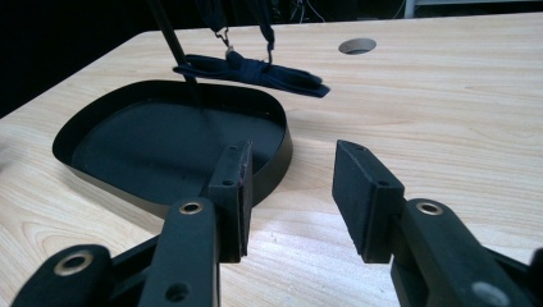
- Quick one: depth of point (380, 155), in inches? Reply in plain English.
- Around 9.1 inches.
- Quick one: depth of point (373, 278), in inches? Reply in plain English.
- Around 6.6 inches.
- Quick one: depth of point (281, 56), in inches? Reply in plain English.
- Around 16.0 inches.
